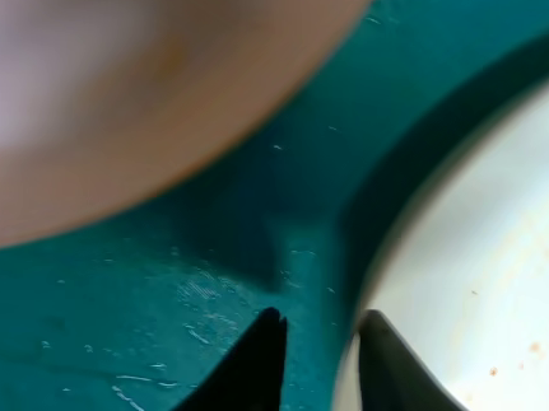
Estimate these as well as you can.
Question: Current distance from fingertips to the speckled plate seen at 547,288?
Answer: Estimated at 6.9cm.

